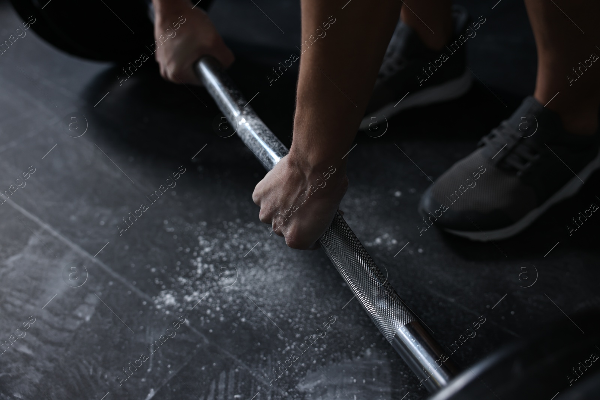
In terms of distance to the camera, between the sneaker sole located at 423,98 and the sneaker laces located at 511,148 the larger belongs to the sneaker sole.
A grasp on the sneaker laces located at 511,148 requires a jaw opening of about 6.6 centimeters.
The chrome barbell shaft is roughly 3.2 centimeters across.
